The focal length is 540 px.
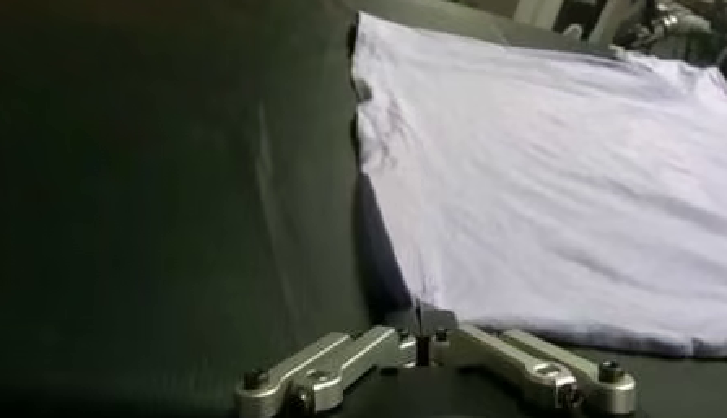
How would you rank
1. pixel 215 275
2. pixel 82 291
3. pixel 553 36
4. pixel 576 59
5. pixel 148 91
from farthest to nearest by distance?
1. pixel 553 36
2. pixel 576 59
3. pixel 148 91
4. pixel 215 275
5. pixel 82 291

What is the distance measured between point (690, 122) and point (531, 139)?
0.240 m

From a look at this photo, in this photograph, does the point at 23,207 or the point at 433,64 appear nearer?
the point at 23,207

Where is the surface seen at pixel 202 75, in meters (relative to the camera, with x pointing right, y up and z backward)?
(-0.107, 0.089, -0.362)

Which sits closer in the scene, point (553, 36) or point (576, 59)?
point (576, 59)

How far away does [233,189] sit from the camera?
0.276 m

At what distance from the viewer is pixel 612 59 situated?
1.980 ft

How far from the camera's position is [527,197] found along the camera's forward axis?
1.092 ft

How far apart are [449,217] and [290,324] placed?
0.119 meters

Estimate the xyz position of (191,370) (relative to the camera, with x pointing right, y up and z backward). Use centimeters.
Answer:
(-6.0, -5.6, -19.4)

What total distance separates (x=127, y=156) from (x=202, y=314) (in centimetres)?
10.8

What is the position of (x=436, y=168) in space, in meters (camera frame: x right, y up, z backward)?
(0.046, 0.026, -0.334)

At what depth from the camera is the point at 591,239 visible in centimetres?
31.2

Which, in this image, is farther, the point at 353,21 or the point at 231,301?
the point at 353,21

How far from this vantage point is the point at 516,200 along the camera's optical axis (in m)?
0.326

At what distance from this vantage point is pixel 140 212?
9.78 inches

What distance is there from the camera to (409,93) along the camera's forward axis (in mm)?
410

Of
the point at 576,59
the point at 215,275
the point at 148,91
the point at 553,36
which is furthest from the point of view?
the point at 553,36

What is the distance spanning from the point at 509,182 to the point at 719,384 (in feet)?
0.519

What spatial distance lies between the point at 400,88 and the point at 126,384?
0.297 metres

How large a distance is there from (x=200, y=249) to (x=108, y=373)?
0.067 meters

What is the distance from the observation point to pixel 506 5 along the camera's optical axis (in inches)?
55.24

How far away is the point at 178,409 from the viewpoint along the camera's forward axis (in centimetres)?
18.2
